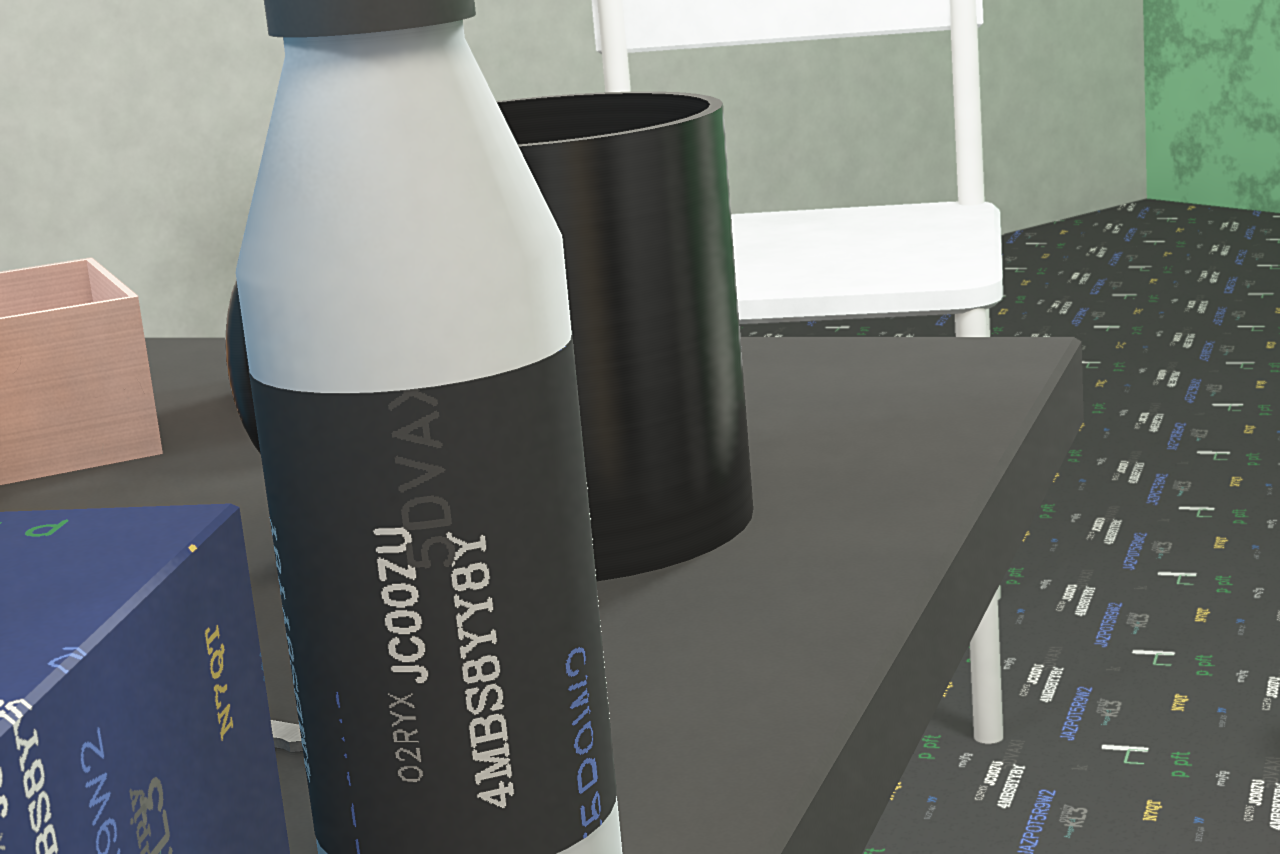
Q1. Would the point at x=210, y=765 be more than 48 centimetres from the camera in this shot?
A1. no

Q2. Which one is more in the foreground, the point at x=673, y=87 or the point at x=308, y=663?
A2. the point at x=308, y=663

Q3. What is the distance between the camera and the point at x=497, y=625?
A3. 30.1 centimetres

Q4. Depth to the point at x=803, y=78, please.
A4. 401.5 centimetres

